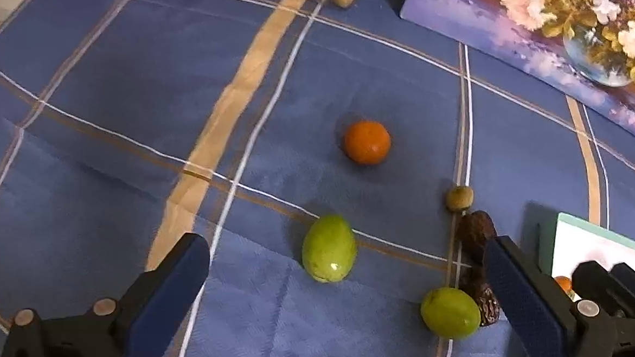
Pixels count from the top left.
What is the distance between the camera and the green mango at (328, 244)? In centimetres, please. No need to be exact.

22 cm

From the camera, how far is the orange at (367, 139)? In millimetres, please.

274 mm

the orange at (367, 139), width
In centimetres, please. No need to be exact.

4 cm

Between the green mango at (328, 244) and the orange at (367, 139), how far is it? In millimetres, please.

95 mm

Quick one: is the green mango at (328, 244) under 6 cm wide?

yes

